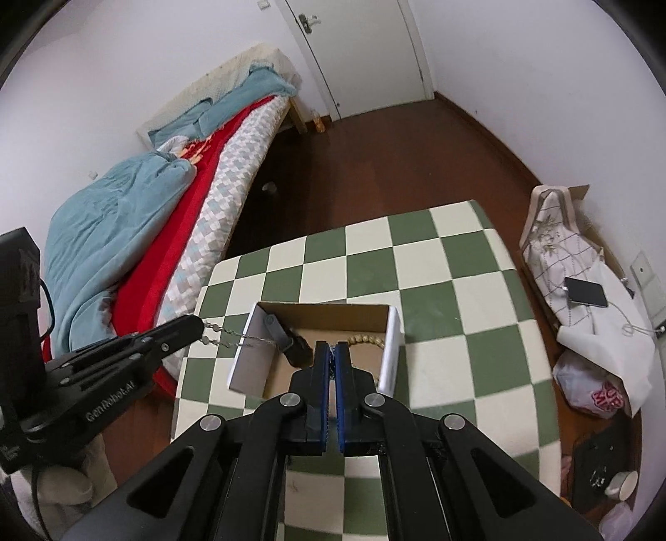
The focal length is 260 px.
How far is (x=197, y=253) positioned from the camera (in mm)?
572

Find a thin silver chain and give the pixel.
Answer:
(216, 327)

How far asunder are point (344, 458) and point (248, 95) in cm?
193.8

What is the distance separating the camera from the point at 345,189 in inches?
48.26

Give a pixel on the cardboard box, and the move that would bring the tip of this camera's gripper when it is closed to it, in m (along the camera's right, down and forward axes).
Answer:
[391,329], offset (0.056, 0.008, 0.108)

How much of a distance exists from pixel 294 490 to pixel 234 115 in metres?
1.853

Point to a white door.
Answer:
(358, 54)

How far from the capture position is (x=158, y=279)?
1.645 feet

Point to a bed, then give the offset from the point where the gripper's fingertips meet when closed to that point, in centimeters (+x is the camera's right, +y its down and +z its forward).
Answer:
(216, 174), offset (-40.5, -41.6, 64.9)

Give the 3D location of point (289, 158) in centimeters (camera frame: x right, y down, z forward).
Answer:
(-30.5, -90.2, 168.9)

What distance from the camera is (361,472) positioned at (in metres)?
0.224

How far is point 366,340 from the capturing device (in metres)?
0.306

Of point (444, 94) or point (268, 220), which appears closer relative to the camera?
point (268, 220)

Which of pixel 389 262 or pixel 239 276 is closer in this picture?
pixel 389 262

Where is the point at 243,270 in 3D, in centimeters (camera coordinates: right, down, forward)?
(-16.8, -2.3, 47.1)

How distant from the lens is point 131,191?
684mm

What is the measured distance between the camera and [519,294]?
0.878ft

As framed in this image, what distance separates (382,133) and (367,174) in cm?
51.1

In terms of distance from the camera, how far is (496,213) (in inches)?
33.44

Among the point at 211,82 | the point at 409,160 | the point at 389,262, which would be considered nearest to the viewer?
the point at 389,262

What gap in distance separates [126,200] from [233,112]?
108.3 cm
